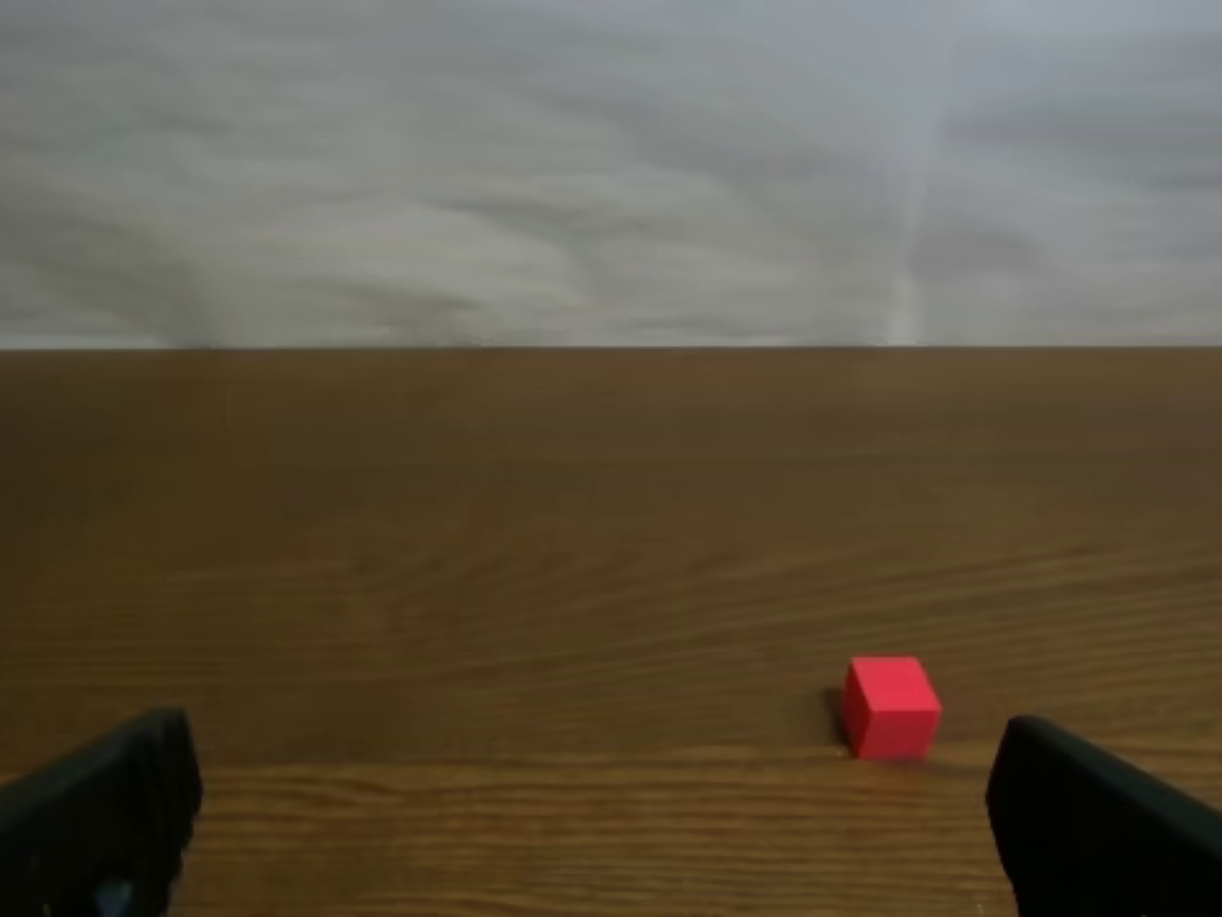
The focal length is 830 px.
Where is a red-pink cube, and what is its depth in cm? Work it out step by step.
Position in the image: (892, 704)
Opposite edges: (892, 658), (892, 757)
Size in pixels = 757 − 658 = 99 px
Physical size ≈ 3.7 cm
Depth = focal length × physical size / size in pixels = 830 × 3.7 / 99 = 31.0 cm
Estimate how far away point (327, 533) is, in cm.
43.1
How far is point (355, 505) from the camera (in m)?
0.45
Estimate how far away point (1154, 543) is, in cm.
42.8
